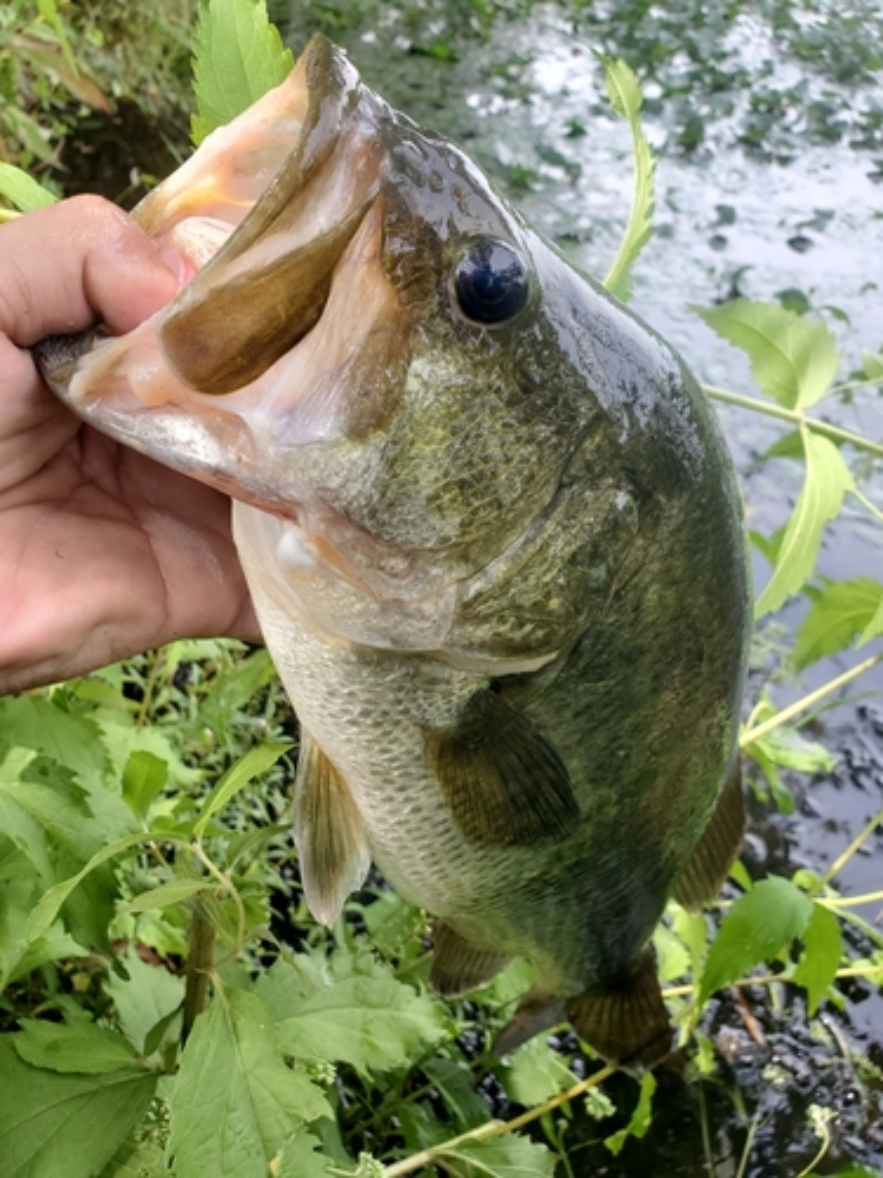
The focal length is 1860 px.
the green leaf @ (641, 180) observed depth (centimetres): 63.3
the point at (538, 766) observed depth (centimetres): 62.4
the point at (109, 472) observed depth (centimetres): 65.3
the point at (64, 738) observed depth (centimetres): 68.7
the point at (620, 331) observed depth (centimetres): 59.2
